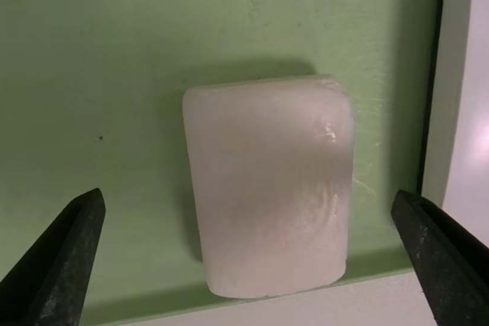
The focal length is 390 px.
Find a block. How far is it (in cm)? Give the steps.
Pixel: (272, 186)
Edges: (194, 196), (352, 177)
Apparent span = √((352 − 194)² + (196 − 177)²) = 159 px
True span ≈ 5.9 cm
Depth = focal length × true span ÷ apparent span = 390 × 5.9 ÷ 159 = 14.5 cm
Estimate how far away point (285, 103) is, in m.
0.129
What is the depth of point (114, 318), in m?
0.189
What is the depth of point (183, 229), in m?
0.178
